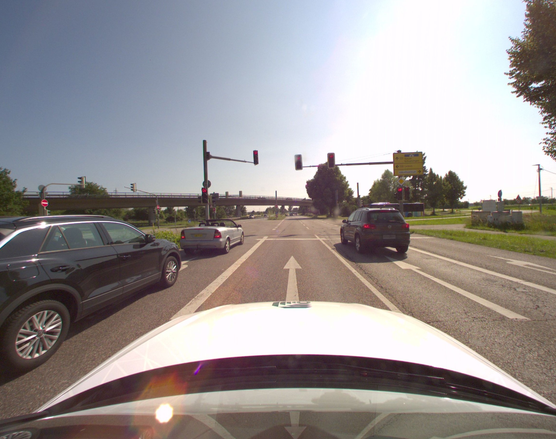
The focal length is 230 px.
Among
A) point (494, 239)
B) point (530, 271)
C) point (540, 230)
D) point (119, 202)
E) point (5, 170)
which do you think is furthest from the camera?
point (119, 202)

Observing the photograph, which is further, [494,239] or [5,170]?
[5,170]

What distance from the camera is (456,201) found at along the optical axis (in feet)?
230

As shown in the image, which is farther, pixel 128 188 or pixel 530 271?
pixel 128 188

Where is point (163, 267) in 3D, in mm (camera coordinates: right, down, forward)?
(-2336, 977, 4958)

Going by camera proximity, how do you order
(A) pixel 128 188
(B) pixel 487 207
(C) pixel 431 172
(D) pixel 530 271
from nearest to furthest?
(D) pixel 530 271, (B) pixel 487 207, (A) pixel 128 188, (C) pixel 431 172

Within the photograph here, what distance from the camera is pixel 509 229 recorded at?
51.6 ft

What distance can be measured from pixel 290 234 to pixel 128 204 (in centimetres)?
5395

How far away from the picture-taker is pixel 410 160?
773 inches

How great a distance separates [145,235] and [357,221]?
23.6ft

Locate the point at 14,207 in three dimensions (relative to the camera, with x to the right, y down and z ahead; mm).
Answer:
(-39348, -1778, 36801)

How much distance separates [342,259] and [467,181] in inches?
3248

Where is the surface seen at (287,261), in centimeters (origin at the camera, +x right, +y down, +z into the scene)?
(30, 126, 715)

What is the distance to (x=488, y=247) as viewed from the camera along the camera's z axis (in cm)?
906

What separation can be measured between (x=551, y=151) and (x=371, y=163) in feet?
42.0

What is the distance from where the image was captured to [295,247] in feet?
33.6

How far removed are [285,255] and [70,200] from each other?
5703 centimetres

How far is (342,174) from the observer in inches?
2329

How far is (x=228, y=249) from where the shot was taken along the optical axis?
370 inches

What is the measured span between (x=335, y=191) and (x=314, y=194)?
5399mm

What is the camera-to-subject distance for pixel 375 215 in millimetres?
7988

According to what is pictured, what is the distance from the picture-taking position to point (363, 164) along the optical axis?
20283mm

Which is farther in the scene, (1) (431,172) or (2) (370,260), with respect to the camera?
(1) (431,172)
